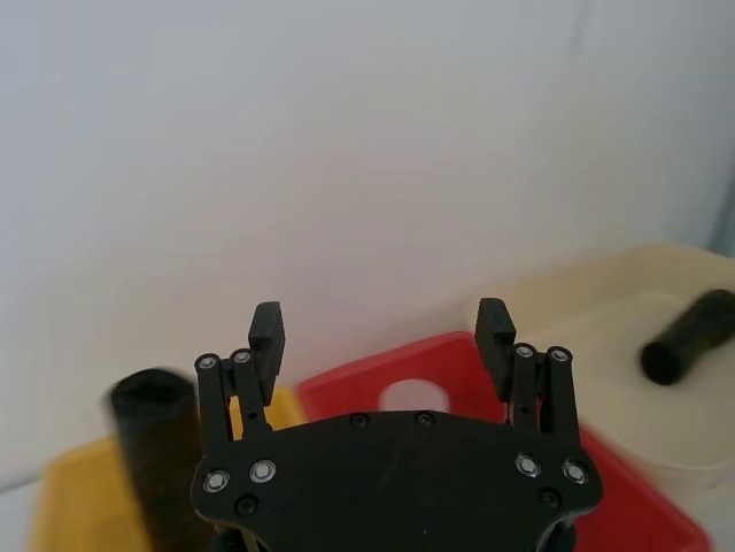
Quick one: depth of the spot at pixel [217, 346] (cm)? From the lens, the spot at pixel [217, 346] is about 39.1 centimeters away.
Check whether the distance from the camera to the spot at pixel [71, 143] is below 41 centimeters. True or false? true
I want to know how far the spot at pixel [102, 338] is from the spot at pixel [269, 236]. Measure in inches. The spot at pixel [269, 236] lies at a distance from the spot at pixel [102, 338] of about 5.9 inches.
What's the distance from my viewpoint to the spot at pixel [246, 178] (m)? The spot at pixel [246, 178] lies at roughly 0.354 meters from the camera.
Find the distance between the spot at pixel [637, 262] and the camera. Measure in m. From the lens, the spot at pixel [637, 262] is about 0.607 meters away.
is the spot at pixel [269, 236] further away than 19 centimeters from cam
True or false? true
